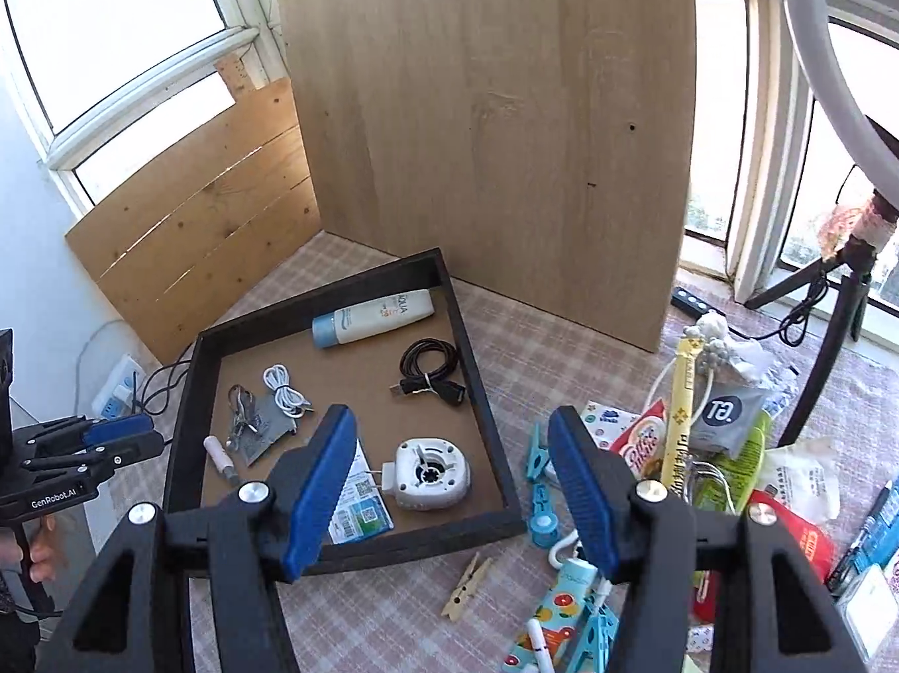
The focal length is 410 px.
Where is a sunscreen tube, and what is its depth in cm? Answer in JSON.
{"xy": [373, 319], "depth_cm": 44.9}
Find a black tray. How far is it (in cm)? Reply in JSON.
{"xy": [482, 394], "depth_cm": 32.7}
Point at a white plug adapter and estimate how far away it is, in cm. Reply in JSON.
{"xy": [434, 474], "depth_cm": 29.7}
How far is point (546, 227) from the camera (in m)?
0.374
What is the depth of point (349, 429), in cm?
11.0
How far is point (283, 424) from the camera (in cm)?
38.9
